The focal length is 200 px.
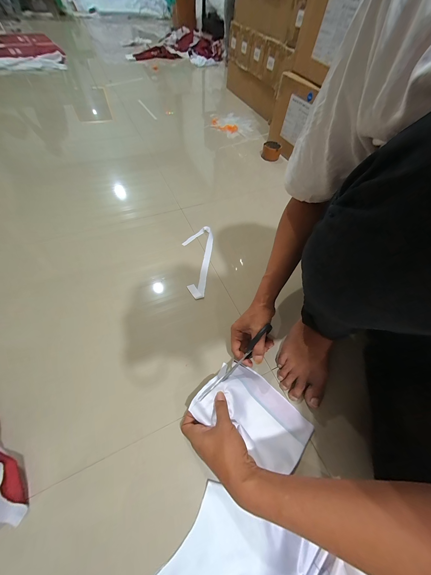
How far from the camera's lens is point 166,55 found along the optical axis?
5.400 ft

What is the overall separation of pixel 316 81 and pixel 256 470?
1219mm

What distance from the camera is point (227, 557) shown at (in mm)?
304

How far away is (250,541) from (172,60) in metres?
2.712

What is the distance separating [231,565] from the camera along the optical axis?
0.300 m

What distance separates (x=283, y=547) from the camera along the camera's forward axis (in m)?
0.303

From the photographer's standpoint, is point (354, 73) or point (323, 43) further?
point (323, 43)

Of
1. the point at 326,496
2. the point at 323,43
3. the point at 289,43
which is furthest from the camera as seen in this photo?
the point at 289,43

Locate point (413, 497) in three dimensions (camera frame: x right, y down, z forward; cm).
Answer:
(19.8, 21.0, 20.0)

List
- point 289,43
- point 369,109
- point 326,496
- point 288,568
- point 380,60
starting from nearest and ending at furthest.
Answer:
point 380,60
point 369,109
point 326,496
point 288,568
point 289,43

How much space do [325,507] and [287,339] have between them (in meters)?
0.292

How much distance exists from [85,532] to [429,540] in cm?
43.1

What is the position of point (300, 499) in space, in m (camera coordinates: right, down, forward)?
(0.097, 0.242, 0.228)

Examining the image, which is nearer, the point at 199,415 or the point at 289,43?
the point at 199,415

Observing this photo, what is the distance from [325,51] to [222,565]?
51.30 inches

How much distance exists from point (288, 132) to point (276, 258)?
809 millimetres

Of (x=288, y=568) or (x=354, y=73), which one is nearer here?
(x=354, y=73)

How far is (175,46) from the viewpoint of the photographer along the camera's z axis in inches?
68.85

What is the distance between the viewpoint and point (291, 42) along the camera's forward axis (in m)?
0.855

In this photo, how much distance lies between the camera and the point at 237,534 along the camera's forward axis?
0.315 metres

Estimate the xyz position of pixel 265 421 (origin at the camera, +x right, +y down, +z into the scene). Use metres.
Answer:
(0.100, 0.269, 0.401)

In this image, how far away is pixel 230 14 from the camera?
4.299 ft

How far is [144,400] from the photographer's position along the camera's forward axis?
0.410 meters
